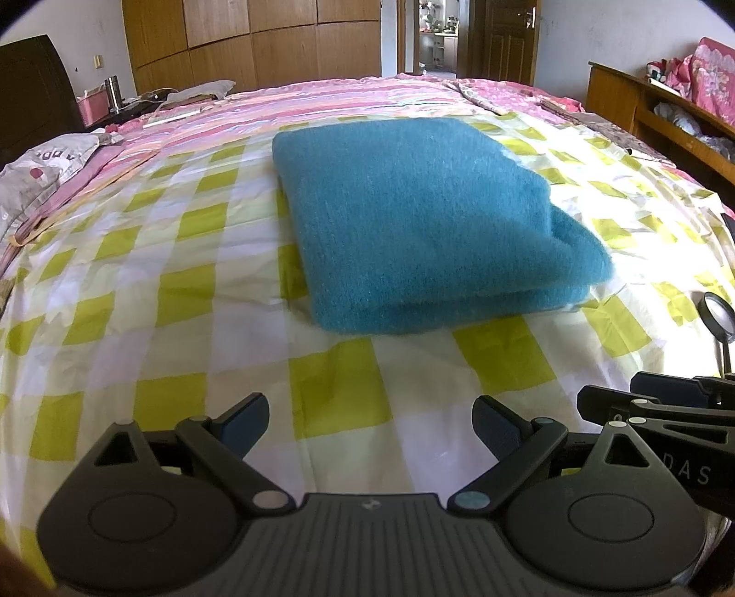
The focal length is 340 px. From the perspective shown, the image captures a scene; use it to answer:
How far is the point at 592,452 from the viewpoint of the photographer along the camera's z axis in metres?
0.068

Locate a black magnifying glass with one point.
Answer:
[719,316]

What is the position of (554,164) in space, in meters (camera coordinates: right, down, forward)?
(0.265, -0.225, 0.409)

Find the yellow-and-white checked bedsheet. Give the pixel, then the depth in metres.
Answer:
(174, 294), 0.248 metres

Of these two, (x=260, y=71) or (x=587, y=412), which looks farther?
(x=260, y=71)

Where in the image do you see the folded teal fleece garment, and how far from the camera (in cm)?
(413, 220), 20.4 cm

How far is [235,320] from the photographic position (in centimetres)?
23.0

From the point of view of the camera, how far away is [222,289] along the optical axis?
249mm

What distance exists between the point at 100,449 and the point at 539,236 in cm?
24.7

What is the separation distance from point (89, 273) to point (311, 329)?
0.877 feet

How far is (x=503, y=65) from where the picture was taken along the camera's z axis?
79.47 inches

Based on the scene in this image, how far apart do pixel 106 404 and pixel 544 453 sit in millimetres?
251

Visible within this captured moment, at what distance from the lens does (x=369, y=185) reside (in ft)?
0.721

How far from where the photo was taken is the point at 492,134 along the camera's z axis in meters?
0.482

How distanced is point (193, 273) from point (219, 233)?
0.056m

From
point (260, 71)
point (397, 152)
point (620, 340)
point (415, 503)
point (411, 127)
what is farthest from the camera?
point (260, 71)

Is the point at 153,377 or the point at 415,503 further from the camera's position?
the point at 153,377

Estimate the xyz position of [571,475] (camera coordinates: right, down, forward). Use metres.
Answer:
(0.044, 0.034, 0.060)

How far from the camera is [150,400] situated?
18.4cm

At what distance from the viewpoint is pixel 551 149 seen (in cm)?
48.4
